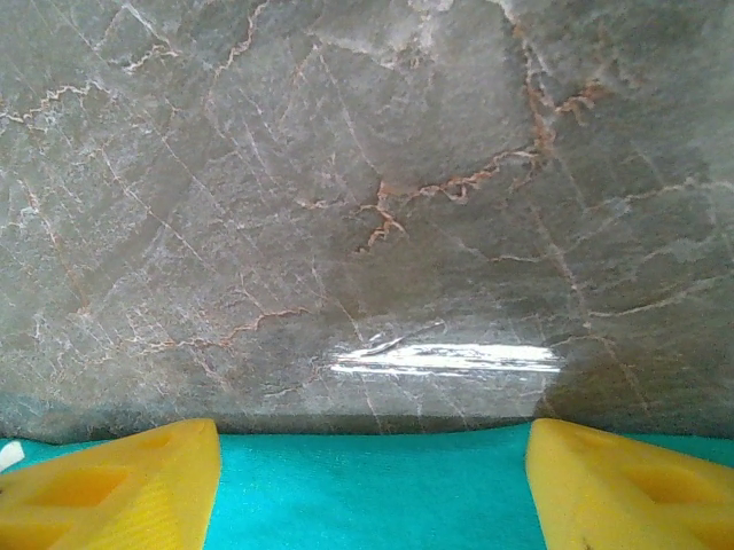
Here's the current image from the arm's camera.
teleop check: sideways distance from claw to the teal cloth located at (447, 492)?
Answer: 0.016 m to the right
